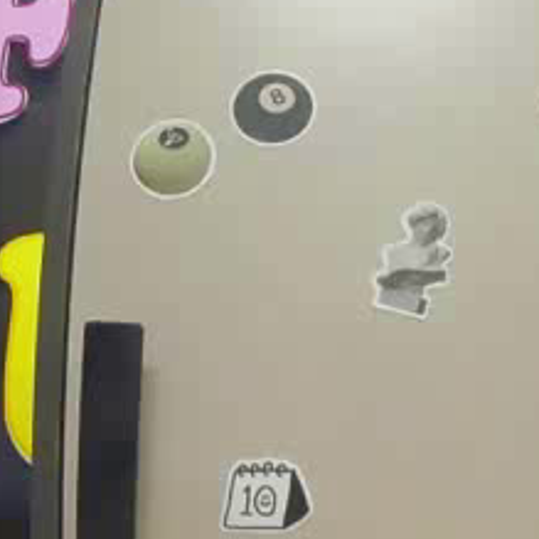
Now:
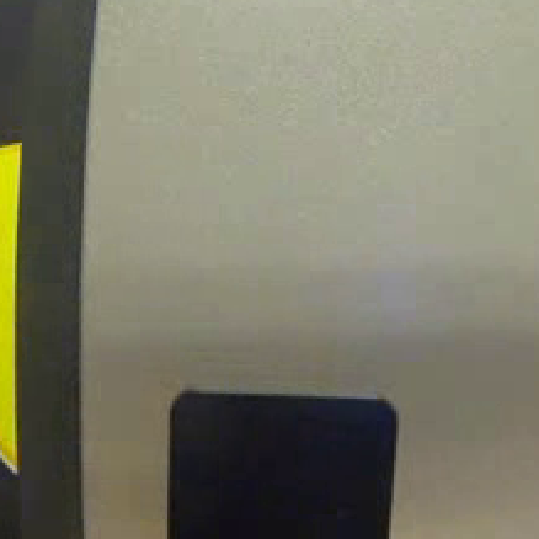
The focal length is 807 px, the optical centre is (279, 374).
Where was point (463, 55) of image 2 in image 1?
[190, 218]
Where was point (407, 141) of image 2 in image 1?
[168, 250]
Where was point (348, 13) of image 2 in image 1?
[152, 204]
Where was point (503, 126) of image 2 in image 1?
[202, 243]
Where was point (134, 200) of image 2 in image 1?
[77, 270]
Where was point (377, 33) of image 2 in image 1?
[161, 211]
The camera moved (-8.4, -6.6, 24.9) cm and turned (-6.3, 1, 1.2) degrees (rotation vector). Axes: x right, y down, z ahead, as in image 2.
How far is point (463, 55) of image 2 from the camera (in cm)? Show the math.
Match in image 1: (190, 218)
Lens distortion: too large to triangulate
Estimated depth ≈ 12.6 cm
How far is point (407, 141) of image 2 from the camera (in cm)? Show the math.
Match in image 1: (168, 250)
Lens distortion: too large to triangulate
Estimated depth ≈ 12.8 cm
